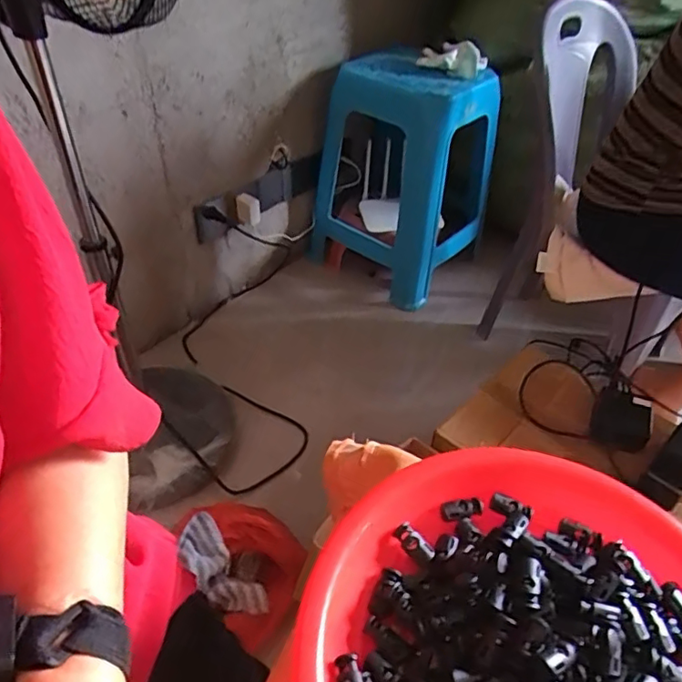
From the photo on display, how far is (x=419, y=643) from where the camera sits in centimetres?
30.4

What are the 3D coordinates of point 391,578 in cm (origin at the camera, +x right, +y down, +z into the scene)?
(3.0, 14.2, 33.1)

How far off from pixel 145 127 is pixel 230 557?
0.707m

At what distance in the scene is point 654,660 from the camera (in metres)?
0.288

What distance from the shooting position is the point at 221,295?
133.2 cm

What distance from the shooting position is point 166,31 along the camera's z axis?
0.927 m

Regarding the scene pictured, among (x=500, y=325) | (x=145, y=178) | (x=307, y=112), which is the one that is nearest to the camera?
(x=145, y=178)

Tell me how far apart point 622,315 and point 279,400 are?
0.763 metres

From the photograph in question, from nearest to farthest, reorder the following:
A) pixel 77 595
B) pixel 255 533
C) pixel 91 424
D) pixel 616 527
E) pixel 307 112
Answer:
pixel 77 595
pixel 91 424
pixel 616 527
pixel 255 533
pixel 307 112

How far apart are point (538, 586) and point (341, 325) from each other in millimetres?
1073

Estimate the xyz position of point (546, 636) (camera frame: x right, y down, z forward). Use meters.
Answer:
(0.106, 0.153, 0.285)

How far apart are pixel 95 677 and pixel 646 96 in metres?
0.940

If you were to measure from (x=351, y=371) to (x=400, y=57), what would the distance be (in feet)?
2.293

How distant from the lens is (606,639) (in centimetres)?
28.3

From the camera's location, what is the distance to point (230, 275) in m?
1.333

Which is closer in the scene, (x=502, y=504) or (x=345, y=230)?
(x=502, y=504)

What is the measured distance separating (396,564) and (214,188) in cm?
95.2

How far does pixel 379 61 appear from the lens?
1230 mm

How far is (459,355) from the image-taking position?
1.206m

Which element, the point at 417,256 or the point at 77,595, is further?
the point at 417,256

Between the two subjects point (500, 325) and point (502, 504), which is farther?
point (500, 325)

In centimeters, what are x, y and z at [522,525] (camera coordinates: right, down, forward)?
(11.3, 11.6, 34.7)

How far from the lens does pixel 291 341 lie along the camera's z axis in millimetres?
1360
